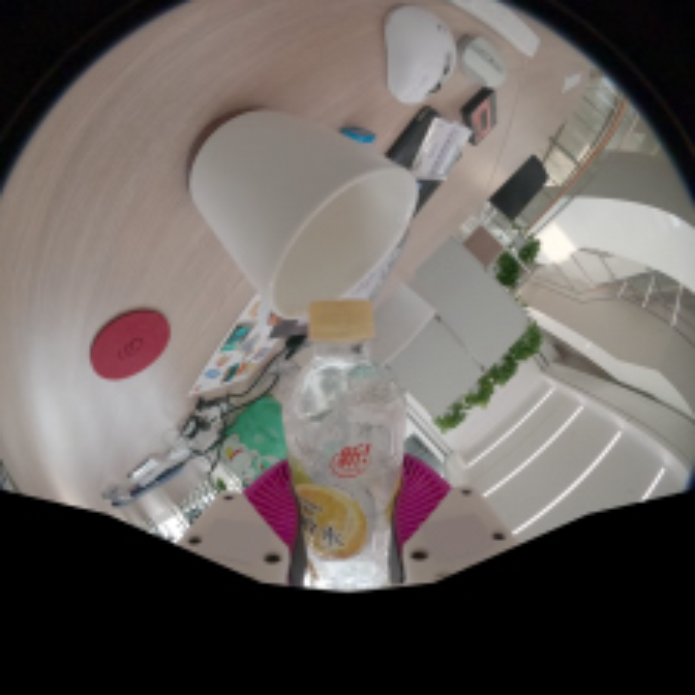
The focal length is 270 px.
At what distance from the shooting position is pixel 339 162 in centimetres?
7.9

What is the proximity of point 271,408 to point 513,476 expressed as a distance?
7651mm

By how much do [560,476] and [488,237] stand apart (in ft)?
18.564

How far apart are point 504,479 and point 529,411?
2.470m

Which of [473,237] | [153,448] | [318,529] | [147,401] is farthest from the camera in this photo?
[473,237]

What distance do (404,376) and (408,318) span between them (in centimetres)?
203.8

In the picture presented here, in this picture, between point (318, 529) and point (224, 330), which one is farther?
point (224, 330)

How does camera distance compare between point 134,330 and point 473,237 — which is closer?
point 134,330

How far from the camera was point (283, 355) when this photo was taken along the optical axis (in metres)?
0.532

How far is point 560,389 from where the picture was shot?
605.9 centimetres

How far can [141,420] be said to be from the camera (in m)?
0.277

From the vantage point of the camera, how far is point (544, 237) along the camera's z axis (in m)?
3.750

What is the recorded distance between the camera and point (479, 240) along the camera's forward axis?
2618 millimetres

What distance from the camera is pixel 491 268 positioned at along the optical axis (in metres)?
2.667

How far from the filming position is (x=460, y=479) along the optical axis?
691.1 centimetres

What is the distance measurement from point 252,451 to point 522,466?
25.101 feet

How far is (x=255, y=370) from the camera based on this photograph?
50.4 cm

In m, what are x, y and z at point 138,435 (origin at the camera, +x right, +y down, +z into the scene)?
(-0.310, 0.133, 0.292)

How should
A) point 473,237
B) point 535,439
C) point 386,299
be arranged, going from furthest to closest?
1. point 535,439
2. point 473,237
3. point 386,299

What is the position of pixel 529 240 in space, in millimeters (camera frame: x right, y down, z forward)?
(2079, -1212, 2415)

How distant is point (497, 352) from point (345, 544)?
117.23 inches

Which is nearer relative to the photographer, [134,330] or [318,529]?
[318,529]

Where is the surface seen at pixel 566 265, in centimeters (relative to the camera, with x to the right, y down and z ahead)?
(425.8, -157.6, 377.7)
